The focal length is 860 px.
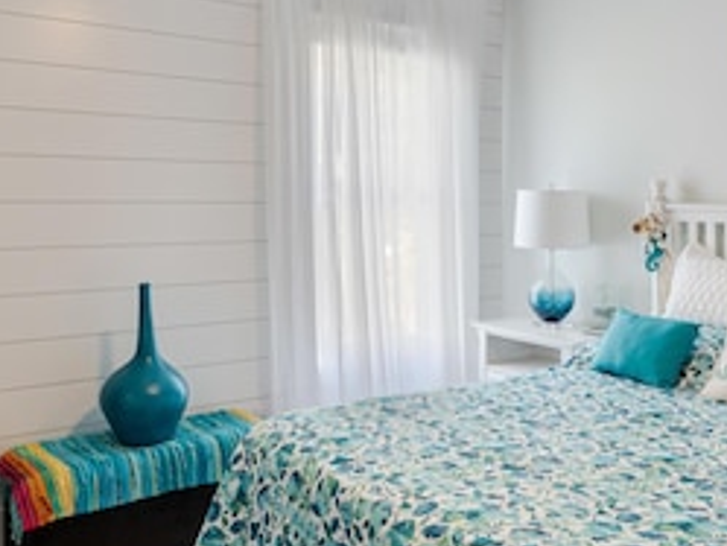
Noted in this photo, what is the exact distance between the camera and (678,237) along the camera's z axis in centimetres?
364

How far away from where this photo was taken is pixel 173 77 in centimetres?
364

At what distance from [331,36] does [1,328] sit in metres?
1.83

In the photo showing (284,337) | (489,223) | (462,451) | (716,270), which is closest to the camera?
(462,451)

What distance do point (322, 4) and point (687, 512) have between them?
9.43 ft

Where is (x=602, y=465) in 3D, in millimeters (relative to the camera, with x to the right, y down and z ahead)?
(612, 486, 2134)

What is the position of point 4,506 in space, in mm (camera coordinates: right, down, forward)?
(-1291, 848, 3417)

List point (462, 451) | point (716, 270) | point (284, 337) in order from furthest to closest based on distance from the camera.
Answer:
point (284, 337), point (716, 270), point (462, 451)

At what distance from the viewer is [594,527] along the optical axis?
1740mm

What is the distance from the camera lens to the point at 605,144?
4.04 metres

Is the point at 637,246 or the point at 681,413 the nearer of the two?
the point at 681,413

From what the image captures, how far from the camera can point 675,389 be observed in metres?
2.90

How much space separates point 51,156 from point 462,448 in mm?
2033

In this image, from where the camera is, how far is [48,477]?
3.09m

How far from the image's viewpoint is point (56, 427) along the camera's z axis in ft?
11.5

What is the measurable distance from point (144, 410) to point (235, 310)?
0.69m

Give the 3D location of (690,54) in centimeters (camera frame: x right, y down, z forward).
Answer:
(145, -97, 359)

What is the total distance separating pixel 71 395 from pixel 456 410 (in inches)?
64.6

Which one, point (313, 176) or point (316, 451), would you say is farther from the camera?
point (313, 176)

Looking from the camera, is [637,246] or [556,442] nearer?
[556,442]

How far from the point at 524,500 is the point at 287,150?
7.58 feet

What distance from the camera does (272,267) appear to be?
12.6 feet

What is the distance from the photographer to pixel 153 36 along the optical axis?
3.58m
